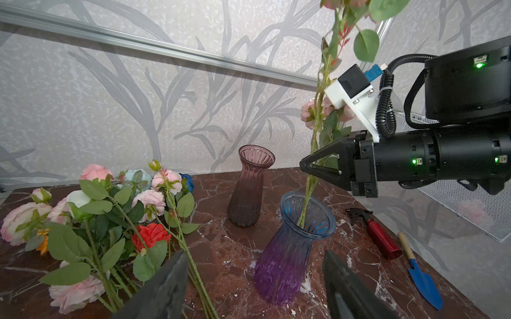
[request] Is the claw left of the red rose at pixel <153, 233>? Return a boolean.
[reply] False
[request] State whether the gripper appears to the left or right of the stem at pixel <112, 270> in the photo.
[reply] Right.
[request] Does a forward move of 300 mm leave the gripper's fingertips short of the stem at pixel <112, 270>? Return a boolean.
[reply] False
